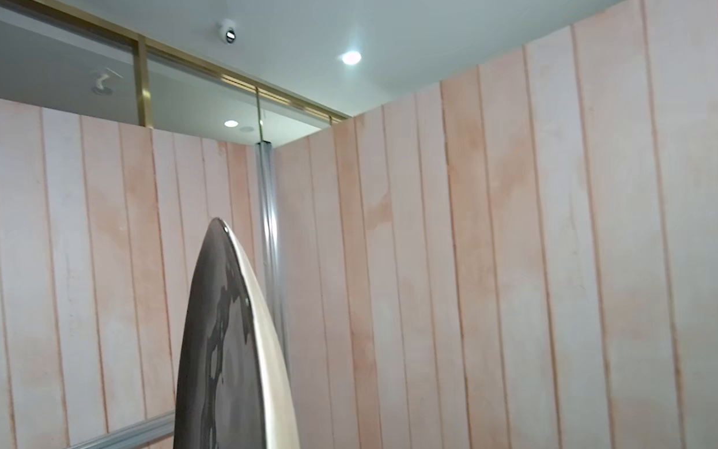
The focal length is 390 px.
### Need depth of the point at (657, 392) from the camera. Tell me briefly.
The camera is separated from the point at (657, 392) by 605 millimeters.

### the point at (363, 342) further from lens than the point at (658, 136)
yes

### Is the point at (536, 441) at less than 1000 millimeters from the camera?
yes

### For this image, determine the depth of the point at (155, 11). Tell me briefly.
The range from the camera to the point at (155, 11) is 2003 millimeters.

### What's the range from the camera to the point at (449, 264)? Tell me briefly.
The distance from the camera to the point at (449, 264) is 770 millimeters.

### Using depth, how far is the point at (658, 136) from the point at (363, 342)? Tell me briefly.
The real-world distance between the point at (658, 136) and the point at (363, 342) is approximately 574 millimeters.

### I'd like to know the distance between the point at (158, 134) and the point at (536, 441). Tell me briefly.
Measured in 3D, the distance from the point at (158, 134) to the point at (536, 441) is 893 millimeters.

